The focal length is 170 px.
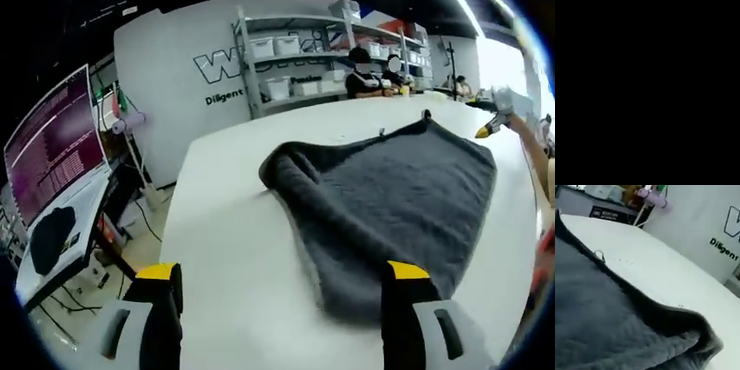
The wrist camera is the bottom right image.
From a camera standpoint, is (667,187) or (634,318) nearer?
(634,318)

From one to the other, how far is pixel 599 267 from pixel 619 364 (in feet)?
0.844

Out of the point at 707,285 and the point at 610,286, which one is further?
the point at 707,285

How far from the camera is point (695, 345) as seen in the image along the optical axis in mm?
249

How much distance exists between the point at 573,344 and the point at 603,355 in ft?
0.132

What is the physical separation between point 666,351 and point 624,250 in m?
0.434

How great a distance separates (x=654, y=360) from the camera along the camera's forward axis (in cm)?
19.4

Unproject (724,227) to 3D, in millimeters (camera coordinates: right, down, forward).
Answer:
(1184, -836, 2335)

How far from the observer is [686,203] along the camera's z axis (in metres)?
2.521

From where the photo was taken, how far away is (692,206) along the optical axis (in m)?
2.496

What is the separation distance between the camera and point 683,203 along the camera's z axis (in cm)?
254.3

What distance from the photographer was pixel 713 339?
0.766 ft

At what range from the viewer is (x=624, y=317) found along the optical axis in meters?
0.270

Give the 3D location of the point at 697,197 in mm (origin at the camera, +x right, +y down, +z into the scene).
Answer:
(774, -1369, 2427)

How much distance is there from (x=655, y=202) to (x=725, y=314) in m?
2.187

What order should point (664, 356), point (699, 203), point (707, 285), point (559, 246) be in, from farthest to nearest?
1. point (699, 203)
2. point (707, 285)
3. point (559, 246)
4. point (664, 356)

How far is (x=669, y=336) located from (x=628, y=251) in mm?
399

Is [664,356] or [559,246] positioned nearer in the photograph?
[664,356]

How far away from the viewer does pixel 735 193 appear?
2.143m

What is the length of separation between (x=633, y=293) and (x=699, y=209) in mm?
2584

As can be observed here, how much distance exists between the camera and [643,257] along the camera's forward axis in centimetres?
61.1

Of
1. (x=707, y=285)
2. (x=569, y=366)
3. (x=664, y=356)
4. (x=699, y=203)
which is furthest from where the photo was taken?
(x=699, y=203)

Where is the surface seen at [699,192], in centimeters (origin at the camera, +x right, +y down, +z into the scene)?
(80.8, -145.3, 239.3)
